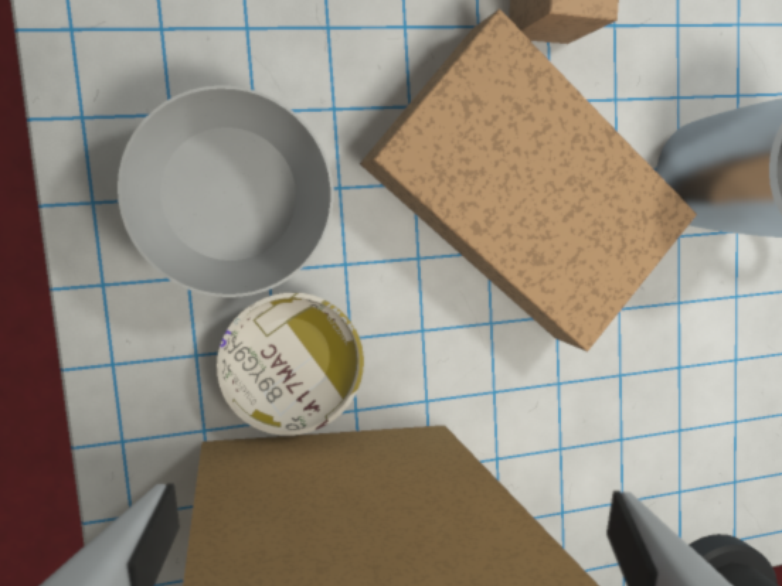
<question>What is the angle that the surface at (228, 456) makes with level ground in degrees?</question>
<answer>90</answer>
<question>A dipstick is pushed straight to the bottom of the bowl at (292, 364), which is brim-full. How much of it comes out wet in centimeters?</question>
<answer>1.9</answer>
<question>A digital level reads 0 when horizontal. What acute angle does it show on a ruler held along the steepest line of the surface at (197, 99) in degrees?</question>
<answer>80</answer>
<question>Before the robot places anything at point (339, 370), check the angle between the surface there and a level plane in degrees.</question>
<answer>39</answer>
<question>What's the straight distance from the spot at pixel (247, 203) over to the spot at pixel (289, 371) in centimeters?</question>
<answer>10.5</answer>
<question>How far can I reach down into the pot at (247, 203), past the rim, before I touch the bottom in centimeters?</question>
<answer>4.8</answer>
